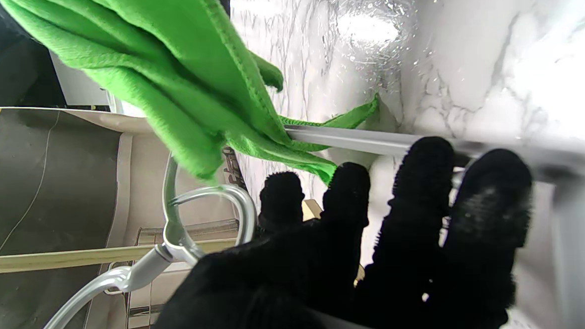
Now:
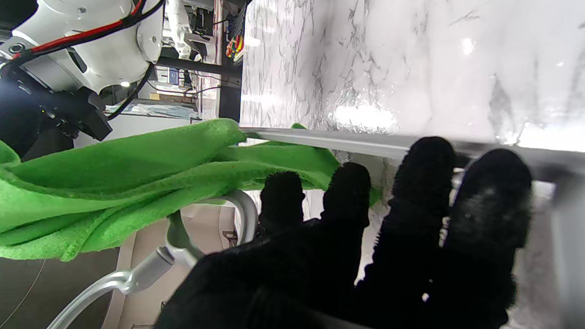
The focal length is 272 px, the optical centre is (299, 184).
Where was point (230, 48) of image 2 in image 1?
out of view
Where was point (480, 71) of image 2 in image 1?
out of view
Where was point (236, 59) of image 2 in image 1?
out of view
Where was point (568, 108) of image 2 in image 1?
out of view
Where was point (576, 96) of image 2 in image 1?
out of view
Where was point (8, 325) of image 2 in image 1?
[21, 227]
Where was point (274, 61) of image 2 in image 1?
out of view
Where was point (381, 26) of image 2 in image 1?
out of view
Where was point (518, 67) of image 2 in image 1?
out of view
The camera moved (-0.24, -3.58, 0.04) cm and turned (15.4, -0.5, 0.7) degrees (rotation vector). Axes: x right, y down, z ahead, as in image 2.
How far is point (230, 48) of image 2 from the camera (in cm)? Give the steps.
In image 1: out of view, so can't triangulate
Depth by eye: about 112.5 cm
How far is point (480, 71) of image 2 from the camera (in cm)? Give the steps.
In image 1: out of view, so can't triangulate
Depth by eye: about 15.7 cm
